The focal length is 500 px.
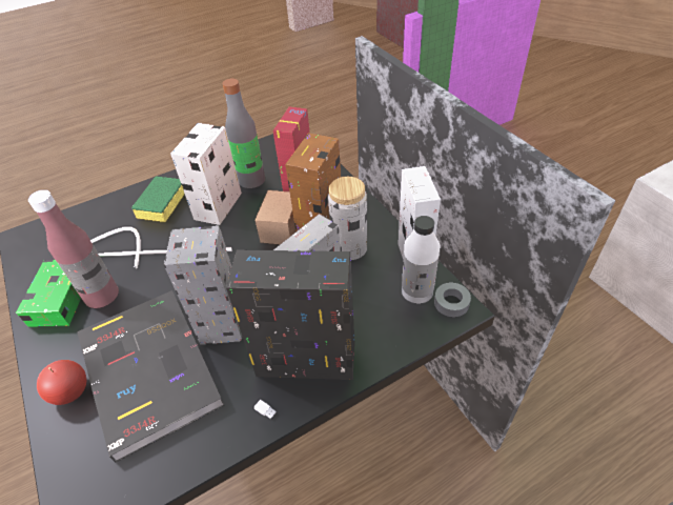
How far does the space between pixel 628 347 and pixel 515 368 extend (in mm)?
738

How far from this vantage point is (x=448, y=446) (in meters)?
1.464

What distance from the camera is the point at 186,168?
921 millimetres

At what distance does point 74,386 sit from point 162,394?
0.128m

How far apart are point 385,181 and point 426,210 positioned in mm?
593

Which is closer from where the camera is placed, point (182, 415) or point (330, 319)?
point (330, 319)

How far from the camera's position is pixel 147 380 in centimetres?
75.2

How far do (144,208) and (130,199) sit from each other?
0.309 feet

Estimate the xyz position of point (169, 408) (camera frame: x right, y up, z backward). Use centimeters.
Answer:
(-24.0, -22.4, -71.8)

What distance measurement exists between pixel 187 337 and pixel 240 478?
0.814 metres

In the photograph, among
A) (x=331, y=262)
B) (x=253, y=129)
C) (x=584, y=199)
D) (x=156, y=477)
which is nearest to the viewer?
(x=331, y=262)

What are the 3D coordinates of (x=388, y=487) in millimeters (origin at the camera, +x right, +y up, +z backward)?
(145, -656, -1395)

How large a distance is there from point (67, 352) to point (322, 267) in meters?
0.488

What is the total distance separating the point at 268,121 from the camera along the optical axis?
271.2 cm

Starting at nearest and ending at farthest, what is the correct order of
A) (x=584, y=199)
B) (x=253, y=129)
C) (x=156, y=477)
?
(x=156, y=477) → (x=584, y=199) → (x=253, y=129)

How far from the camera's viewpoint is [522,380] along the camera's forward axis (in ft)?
3.810

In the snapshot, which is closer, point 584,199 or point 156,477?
point 156,477

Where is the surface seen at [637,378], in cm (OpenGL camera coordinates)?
(95.2, -39.7, -158.0)

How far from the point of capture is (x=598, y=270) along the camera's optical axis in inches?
71.07

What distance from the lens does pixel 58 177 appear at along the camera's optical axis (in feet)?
8.091

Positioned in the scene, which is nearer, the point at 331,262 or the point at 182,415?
the point at 331,262

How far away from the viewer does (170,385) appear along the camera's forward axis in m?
0.744

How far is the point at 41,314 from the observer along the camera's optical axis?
833mm
